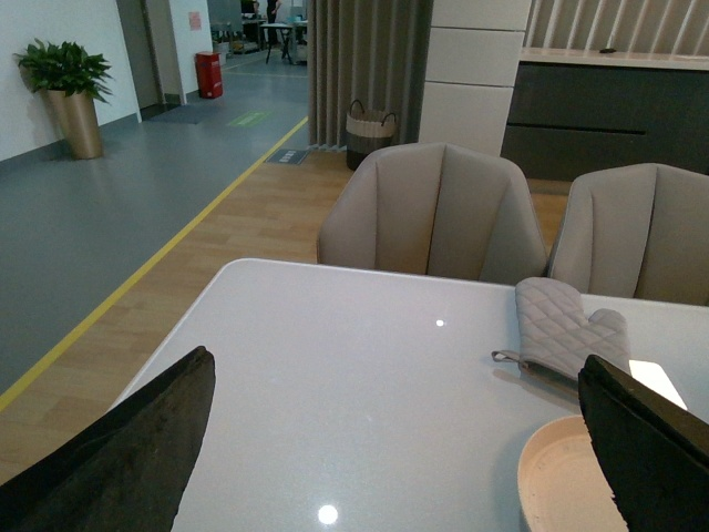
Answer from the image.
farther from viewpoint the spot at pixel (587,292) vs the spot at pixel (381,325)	The spot at pixel (587,292).
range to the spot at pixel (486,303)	0.746 meters.
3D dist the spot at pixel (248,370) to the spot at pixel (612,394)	0.552 meters.
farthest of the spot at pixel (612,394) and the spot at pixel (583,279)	The spot at pixel (583,279).
